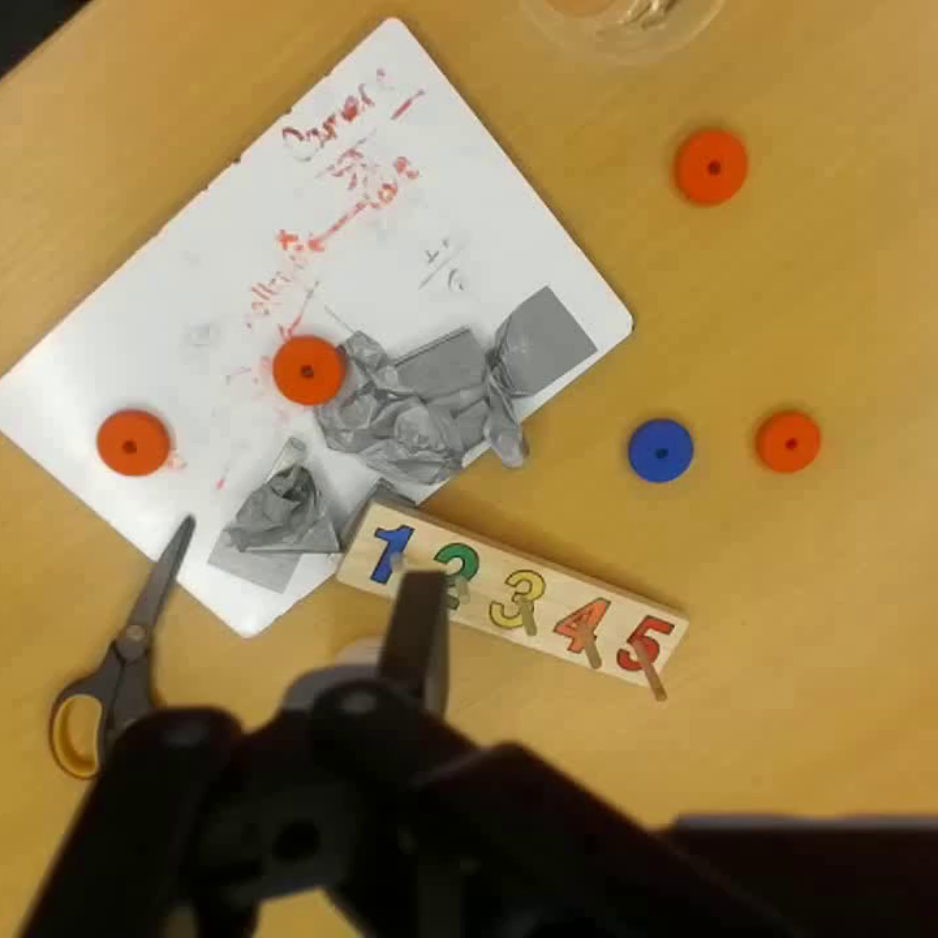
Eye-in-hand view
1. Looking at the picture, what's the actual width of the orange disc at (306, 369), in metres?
It's about 0.038 metres across.
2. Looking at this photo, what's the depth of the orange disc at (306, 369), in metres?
The orange disc at (306, 369) sits about 0.521 metres away.
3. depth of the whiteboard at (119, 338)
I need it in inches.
20.0 inches, roughly.
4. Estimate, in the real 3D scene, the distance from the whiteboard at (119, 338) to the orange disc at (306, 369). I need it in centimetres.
Roughly 9.9 centimetres in a straight line.
